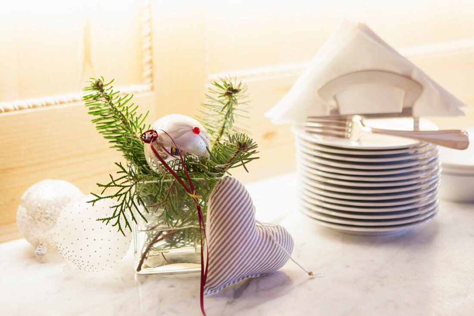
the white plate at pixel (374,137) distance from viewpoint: 92.4 cm
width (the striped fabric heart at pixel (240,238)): 9.9 cm
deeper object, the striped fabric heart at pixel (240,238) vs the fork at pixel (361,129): The fork
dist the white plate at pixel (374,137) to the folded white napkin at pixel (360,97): 5.0 cm
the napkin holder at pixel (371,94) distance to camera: 93.3 cm
